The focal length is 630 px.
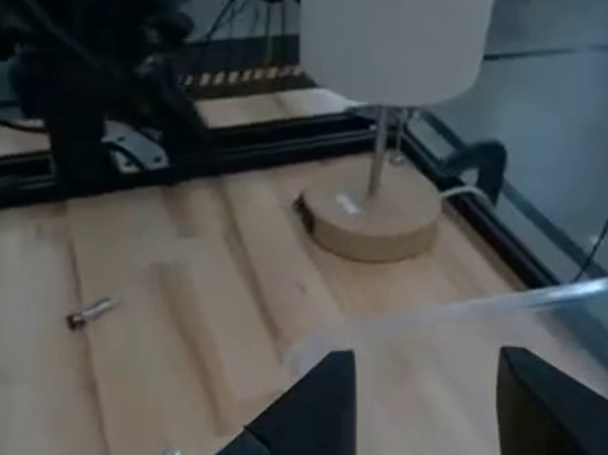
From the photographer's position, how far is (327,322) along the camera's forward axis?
21.14 inches

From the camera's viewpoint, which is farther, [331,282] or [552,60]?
[552,60]

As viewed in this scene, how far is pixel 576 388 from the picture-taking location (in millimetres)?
82

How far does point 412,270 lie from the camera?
596 millimetres

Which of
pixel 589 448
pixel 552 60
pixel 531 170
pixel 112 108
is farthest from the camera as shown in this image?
pixel 552 60

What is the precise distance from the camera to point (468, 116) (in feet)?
9.180

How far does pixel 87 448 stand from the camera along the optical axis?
433 mm

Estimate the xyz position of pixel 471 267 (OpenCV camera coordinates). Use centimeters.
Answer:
(16.5, 3.9, 60.4)

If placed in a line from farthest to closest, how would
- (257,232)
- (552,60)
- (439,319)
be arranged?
(552,60)
(257,232)
(439,319)

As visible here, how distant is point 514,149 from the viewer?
2566 millimetres

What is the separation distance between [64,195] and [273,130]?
0.827ft

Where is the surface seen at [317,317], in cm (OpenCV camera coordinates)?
(1.2, 7.8, 54.1)

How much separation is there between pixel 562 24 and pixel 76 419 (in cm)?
398.5

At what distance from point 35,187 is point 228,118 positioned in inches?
10.40

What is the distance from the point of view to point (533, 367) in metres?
0.091

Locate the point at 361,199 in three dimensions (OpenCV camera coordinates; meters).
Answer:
(0.059, -0.027, 0.632)

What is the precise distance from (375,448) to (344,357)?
36.8 centimetres

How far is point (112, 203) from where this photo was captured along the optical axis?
66.7 cm

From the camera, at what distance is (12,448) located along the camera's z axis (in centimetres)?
43.2

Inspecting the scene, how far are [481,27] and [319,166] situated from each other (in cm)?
29.1

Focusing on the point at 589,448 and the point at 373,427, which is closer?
the point at 589,448

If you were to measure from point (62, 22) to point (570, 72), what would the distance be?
10.692 ft

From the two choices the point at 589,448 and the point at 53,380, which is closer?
the point at 589,448
